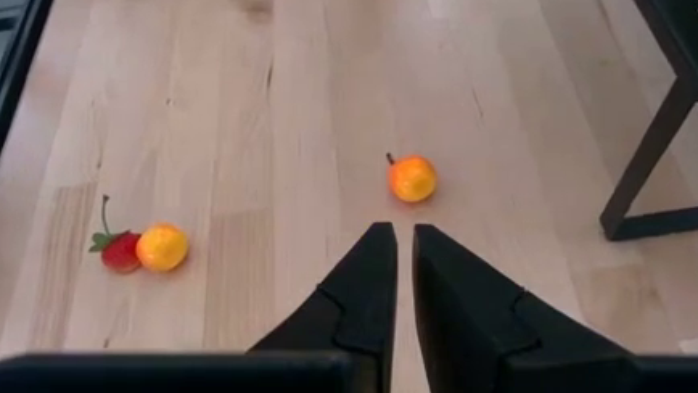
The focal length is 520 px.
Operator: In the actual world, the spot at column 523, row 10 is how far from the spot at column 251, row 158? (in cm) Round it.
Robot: 26 centimetres
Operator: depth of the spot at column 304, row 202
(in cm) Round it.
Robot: 38 centimetres
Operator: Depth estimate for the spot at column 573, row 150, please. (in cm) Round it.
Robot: 37 centimetres
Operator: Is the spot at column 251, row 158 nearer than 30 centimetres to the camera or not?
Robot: no
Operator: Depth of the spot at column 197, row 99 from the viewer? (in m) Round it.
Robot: 0.44 metres
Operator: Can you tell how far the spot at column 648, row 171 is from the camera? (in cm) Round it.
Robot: 26 centimetres
